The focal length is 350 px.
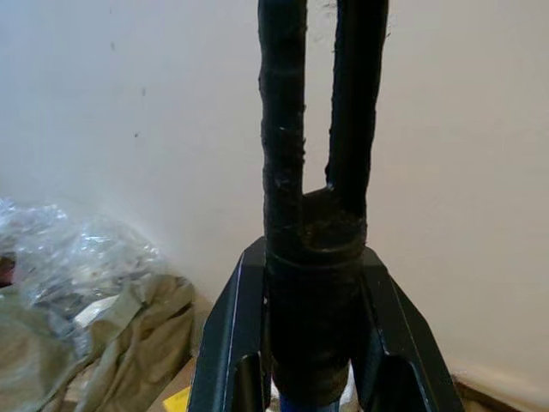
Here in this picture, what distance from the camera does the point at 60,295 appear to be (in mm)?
792

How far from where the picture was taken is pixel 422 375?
2.41 inches

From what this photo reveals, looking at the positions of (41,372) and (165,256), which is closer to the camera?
(41,372)

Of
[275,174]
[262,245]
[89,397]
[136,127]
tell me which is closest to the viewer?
[275,174]

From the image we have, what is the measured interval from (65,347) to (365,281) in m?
0.81

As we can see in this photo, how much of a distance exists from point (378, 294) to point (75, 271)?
2.940 ft

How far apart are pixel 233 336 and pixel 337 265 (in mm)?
24

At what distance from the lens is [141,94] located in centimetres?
73.5

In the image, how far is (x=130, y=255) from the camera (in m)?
0.86

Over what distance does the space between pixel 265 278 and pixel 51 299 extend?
2.927ft

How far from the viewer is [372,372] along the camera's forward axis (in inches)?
2.70

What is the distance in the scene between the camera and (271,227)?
6.9cm

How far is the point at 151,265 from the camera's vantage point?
875mm

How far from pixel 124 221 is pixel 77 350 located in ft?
1.14

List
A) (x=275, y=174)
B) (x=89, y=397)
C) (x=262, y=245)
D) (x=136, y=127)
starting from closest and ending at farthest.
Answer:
(x=275, y=174)
(x=262, y=245)
(x=89, y=397)
(x=136, y=127)

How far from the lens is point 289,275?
7.0 centimetres

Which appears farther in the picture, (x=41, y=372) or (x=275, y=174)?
(x=41, y=372)

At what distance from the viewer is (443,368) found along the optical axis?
63 millimetres

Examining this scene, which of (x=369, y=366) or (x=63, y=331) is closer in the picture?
(x=369, y=366)

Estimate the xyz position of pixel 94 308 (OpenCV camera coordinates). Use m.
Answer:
(-0.373, 0.219, 0.729)

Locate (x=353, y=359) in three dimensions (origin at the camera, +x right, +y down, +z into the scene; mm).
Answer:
(19, 36, 82)

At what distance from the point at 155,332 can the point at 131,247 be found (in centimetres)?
22.8

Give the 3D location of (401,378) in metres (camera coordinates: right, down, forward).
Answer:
(0.024, 0.033, 0.065)
